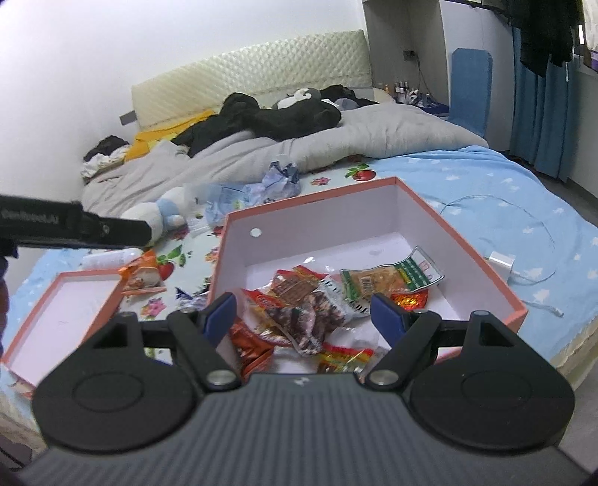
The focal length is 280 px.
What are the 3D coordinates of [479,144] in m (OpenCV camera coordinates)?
(0.598, -0.298, 0.773)

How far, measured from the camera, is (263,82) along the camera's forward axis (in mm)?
1755

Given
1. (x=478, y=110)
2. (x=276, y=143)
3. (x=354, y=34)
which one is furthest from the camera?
(x=354, y=34)

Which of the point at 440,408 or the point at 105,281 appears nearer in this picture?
the point at 440,408

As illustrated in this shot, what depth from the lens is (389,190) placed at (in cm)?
47.2

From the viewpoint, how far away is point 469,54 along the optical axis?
1184 mm

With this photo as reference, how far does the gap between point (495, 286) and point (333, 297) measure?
20.8cm

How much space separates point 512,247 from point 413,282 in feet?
0.77

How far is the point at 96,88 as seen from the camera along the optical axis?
61.83 inches

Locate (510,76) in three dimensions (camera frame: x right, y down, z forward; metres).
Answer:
(1.611, -1.212, 1.447)

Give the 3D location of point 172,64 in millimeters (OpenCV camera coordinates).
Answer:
(-985, -1255, 1632)

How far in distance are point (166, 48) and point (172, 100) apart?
440mm

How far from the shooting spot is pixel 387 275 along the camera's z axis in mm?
400

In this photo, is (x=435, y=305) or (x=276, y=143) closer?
(x=435, y=305)

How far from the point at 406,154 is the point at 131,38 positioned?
2.17 metres

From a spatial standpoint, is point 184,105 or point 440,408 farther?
point 184,105

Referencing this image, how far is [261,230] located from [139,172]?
2.797 ft

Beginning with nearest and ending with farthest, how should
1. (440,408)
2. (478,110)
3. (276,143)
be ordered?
(440,408), (276,143), (478,110)

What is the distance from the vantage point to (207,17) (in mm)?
1480

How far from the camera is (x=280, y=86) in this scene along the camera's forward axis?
177.8cm

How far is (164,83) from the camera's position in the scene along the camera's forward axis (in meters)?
1.64

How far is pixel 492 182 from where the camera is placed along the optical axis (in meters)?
0.60

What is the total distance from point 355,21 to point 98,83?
6.900 ft
